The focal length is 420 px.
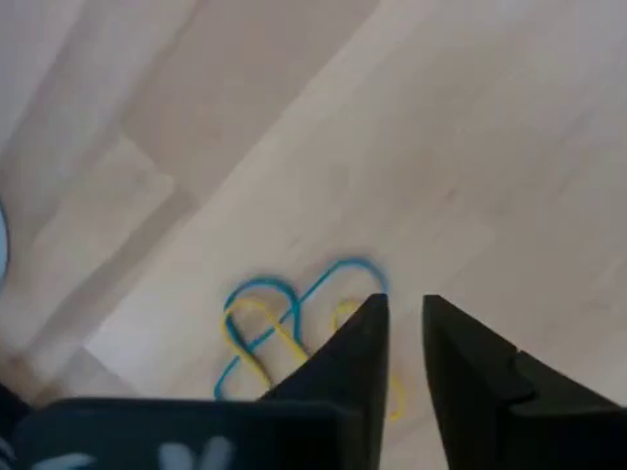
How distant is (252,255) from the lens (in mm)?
185

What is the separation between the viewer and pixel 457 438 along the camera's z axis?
75 mm

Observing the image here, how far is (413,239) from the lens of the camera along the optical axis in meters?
0.168

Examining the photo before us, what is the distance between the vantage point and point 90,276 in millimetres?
207

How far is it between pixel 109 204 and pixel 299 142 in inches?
3.57

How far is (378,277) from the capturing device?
176 millimetres

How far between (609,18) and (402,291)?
121mm

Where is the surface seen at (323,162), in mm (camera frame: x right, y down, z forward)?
(4, -28, 166)

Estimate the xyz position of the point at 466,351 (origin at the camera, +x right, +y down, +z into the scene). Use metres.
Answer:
(0.026, 0.020, 0.070)

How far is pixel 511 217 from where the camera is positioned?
15.7 cm

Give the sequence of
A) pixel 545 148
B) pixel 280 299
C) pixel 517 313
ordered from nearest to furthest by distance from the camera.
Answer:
pixel 545 148, pixel 517 313, pixel 280 299

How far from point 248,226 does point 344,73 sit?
0.073m

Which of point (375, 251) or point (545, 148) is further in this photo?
point (375, 251)

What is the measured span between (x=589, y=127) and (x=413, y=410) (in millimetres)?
140

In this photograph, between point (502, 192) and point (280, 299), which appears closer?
point (502, 192)

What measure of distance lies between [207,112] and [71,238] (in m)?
0.091

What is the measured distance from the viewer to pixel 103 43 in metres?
0.171

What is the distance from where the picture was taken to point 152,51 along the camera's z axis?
0.168 m

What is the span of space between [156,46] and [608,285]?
0.652 feet

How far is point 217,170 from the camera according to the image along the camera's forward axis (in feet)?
0.581

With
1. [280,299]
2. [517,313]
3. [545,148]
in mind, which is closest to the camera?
[545,148]

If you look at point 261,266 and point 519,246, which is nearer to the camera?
point 519,246

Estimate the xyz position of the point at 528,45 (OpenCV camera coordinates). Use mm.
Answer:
(74, -65, 138)
